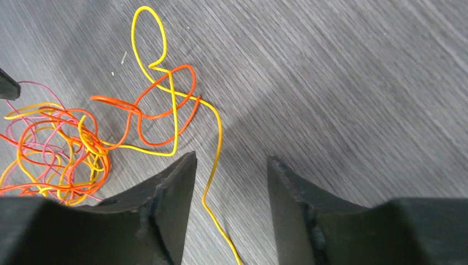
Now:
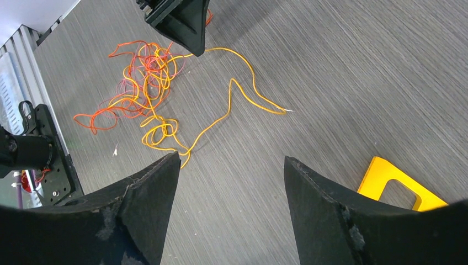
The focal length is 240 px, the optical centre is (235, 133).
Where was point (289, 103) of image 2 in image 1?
hidden
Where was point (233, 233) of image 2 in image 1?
out of view
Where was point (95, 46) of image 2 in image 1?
out of view
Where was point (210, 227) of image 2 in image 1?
out of view
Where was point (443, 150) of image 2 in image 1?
out of view
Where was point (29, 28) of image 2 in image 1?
out of view
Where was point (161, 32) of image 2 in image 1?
moved
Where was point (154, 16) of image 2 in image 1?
moved
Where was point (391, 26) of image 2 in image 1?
out of view
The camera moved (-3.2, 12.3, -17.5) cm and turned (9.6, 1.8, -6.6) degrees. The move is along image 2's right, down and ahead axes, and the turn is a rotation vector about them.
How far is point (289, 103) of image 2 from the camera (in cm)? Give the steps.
Match in image 1: hidden, so can't triangulate
Depth ≈ 31.1 cm
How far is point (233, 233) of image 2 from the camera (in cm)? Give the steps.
Match in image 1: out of view, so can't triangulate
Depth ≈ 32.1 cm
